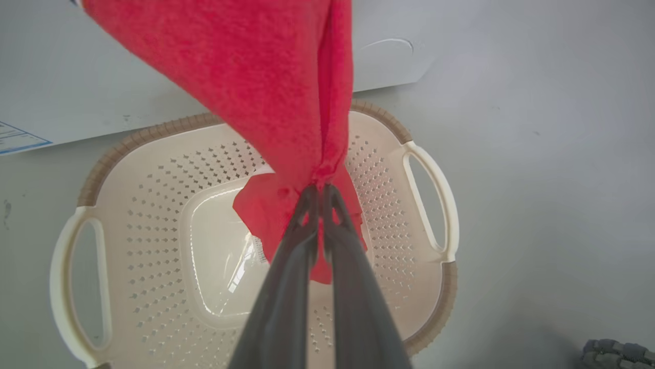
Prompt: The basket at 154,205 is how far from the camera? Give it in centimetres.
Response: Maybe 27.6 cm.

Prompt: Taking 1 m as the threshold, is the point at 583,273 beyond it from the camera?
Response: no

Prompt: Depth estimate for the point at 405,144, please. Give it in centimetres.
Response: Maybe 25.1 cm.

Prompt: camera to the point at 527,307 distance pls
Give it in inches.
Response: I'd estimate 15.4 in.

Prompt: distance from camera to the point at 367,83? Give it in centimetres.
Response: That's 37.7 cm.

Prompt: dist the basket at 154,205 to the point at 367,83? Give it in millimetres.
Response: Roughly 322 mm.

